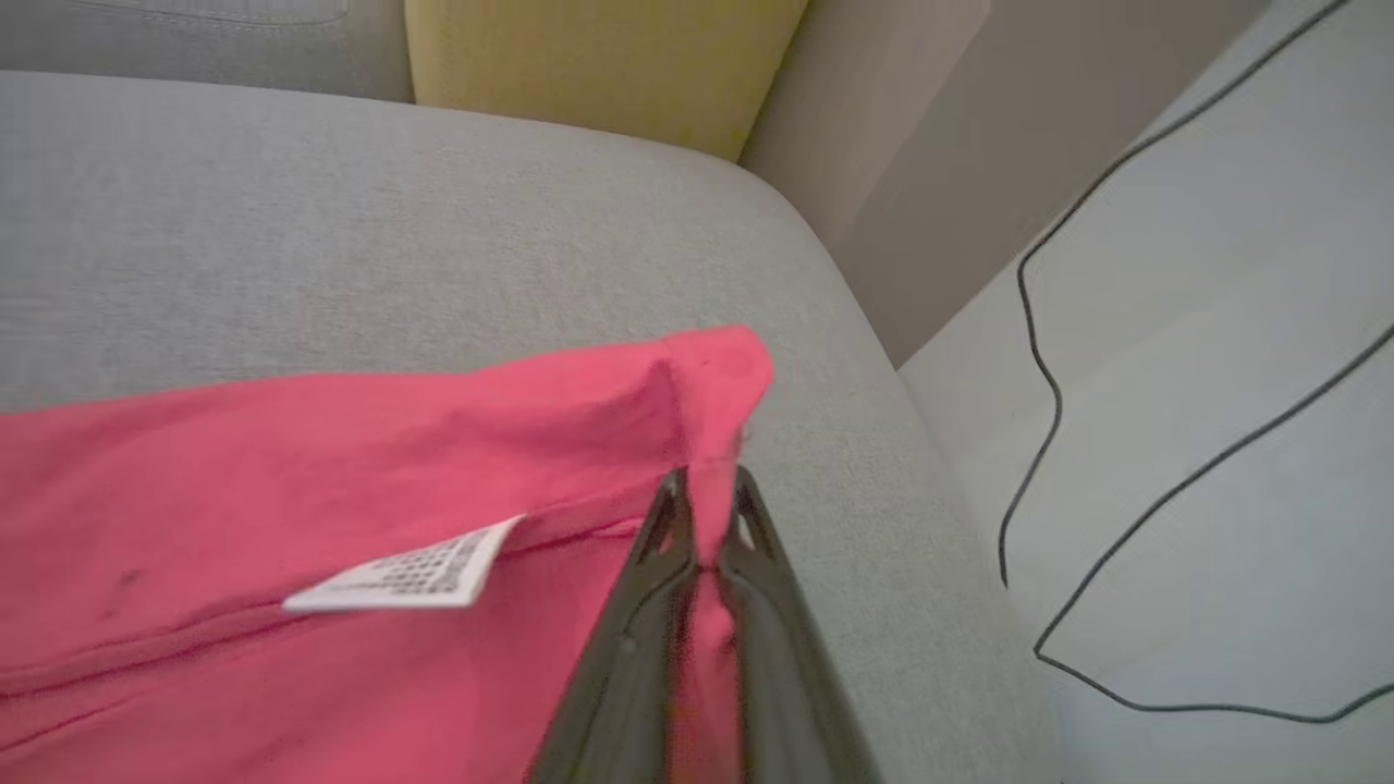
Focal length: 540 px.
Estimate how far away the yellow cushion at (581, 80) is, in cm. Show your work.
Physical span ≈ 30.4 cm
Edge pixels: (414, 80), (771, 80)
Apparent span = 771 - 414 = 357 px
Distance = focal length * physical span / apparent span = 540 * 30.4 / 357 = 46.0 cm
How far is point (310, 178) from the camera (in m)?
0.274
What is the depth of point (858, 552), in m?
0.258
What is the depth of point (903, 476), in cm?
29.3
